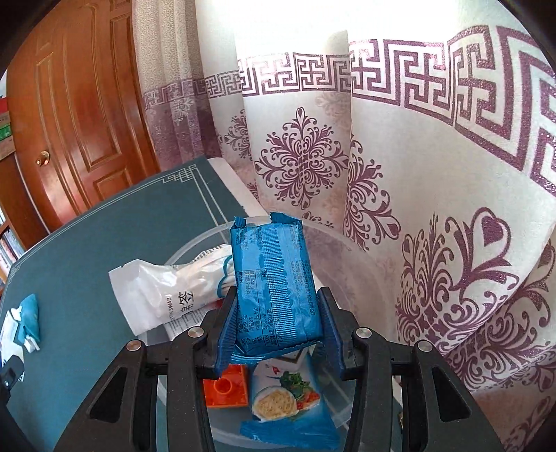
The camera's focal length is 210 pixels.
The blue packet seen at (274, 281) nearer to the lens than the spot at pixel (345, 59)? Yes
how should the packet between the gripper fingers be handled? gently, so it doesn't get crushed or torn
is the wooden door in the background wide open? no, it looks shut
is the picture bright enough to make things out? yes, it's well lit and fairly clear
